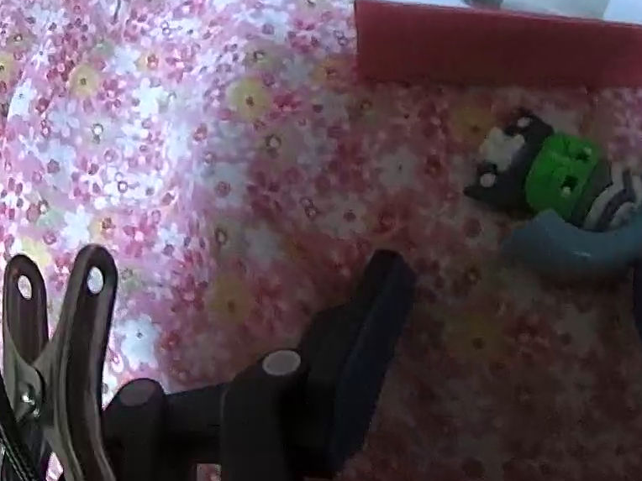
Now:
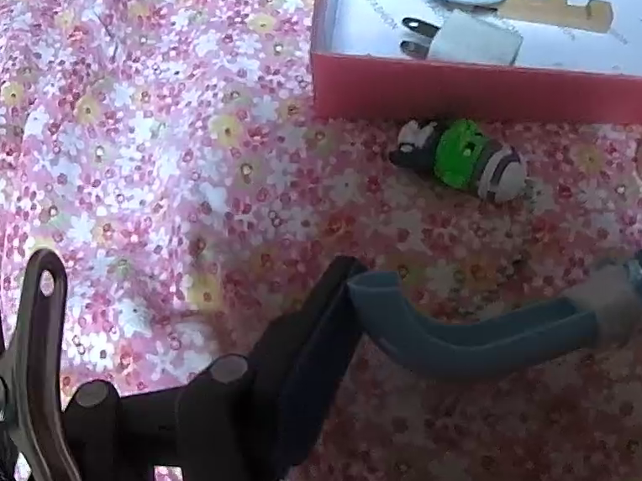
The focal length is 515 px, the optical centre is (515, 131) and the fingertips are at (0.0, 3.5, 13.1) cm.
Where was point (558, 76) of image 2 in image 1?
out of view
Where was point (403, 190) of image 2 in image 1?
[472, 172]
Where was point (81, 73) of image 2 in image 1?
[75, 37]
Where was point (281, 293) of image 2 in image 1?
[321, 299]
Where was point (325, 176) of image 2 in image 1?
[373, 156]
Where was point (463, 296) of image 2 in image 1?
[550, 307]
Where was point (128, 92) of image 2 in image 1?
[131, 57]
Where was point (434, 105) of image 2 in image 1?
[507, 66]
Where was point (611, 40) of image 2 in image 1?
out of view
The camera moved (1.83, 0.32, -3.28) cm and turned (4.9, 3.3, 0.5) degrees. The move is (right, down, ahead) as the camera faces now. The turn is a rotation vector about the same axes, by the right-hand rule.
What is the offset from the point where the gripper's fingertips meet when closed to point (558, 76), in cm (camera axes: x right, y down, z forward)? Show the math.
In image 1: out of view, so can't triangulate
Estimated depth ≈ 17.4 cm
Right of the camera = (x - centre x) · depth / focal length = (558 - 515) · 17.4 / 515 = 1.5 cm
Down from the camera = (y - centre y) · depth / focal length = (76 - 131) · 17.4 / 515 = -1.9 cm
From the fingertips = (right, down, depth) - fingertips = (1.5, -1.9, 17.4) - (0.0, 3.5, 13.1) = (1.5, -5.4, 4.3) cm
If I closed now, would that point be between the fingertips? no
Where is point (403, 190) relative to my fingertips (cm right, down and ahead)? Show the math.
In image 1: (472, 172)
Lens distortion: small
With the camera's turn undone = (472, 172) rotated by (-4.9, -3.3, -0.5) degrees = (442, 218)
Disparity in x = 442 - 403 = 39 px
Pixels from centre = 442 - 515 = -73 px
Depth = (focal length · move right - pixels from centre · move ahead) / disparity = (515 · 1.83 - (-73) · (-3.28)) / 39 = (942.45 - 239.44) / 39 = 703.01 / 39 = 18.0 cm
Right of the camera = (x - centre x) · depth / focal length = (403 - 515) · 18.0 / 515 = -3.9 cm
Down from the camera = (y - centre y) · depth / focal length = (190 - 131) · 18.0 / 515 = 2.1 cm
From the fingertips = (right, down, depth) - fingertips = (-3.9, 2.1, 18.0) - (0.0, 3.5, 13.1) = (-3.9, -1.4, 4.9) cm
If I closed now, would that point be between the fingertips? no
